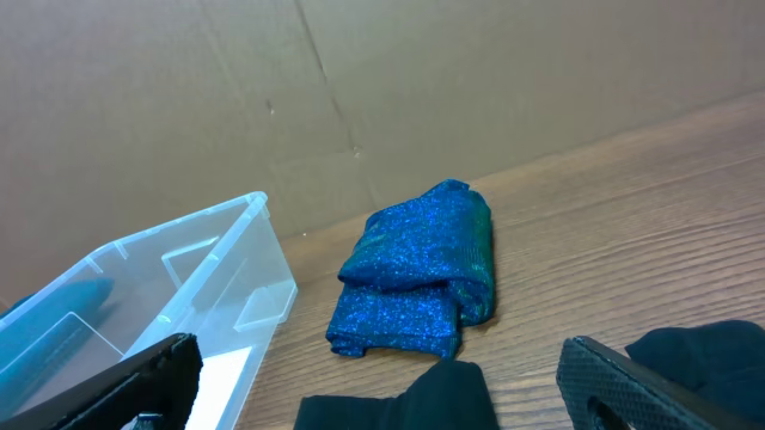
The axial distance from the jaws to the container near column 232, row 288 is 24.2 cm.
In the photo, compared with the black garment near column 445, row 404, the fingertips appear higher.
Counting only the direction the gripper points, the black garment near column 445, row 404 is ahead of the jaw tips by 12.0 cm.
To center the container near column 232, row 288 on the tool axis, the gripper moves 14.5 cm to the left and 15.3 cm down.
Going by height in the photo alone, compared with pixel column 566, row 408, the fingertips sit higher.
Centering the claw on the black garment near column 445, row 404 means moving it 4.6 cm to the right and 16.4 cm down.
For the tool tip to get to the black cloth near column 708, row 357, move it 20.7 cm to the right, 11.2 cm down and 11.2 cm forward.
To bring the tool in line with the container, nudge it left.
